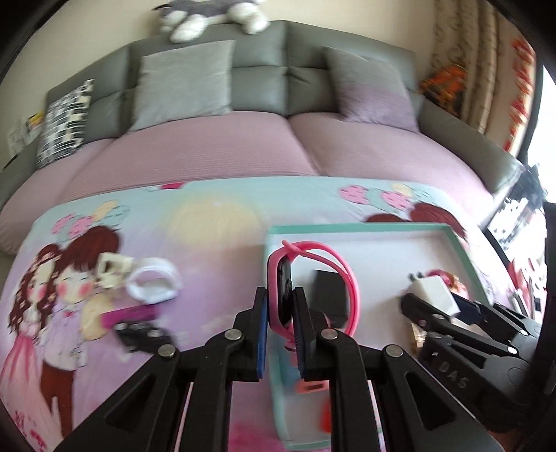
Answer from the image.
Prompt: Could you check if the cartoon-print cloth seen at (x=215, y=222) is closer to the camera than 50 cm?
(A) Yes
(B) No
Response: A

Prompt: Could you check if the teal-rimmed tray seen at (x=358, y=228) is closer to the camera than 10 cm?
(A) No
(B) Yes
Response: A

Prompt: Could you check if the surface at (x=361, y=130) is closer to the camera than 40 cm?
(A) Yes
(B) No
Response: B

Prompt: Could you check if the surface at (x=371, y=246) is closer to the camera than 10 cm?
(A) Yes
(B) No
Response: B

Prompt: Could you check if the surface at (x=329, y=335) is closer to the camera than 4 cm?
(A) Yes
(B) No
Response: B

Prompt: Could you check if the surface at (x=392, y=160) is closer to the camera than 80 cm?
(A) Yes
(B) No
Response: A

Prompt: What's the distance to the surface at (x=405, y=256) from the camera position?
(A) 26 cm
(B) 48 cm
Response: A

